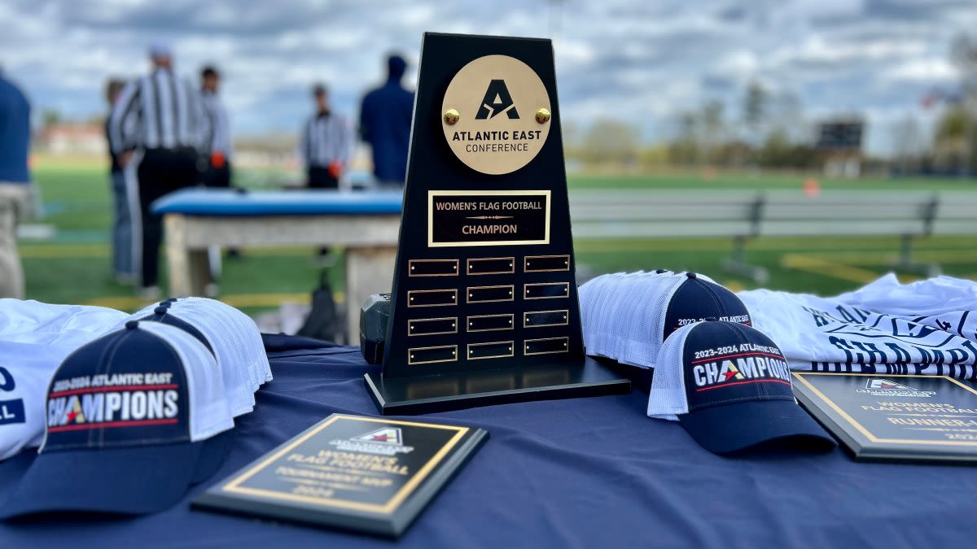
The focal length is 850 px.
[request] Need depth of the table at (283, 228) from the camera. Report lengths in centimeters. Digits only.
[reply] 444.8
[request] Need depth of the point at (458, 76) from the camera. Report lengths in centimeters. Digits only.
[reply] 204.9
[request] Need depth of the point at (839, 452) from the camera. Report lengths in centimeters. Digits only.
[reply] 175.6
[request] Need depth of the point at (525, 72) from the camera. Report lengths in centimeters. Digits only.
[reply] 211.5
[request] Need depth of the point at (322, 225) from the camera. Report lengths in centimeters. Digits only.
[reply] 452.6
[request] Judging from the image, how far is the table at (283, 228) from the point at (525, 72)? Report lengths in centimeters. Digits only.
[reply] 261.7
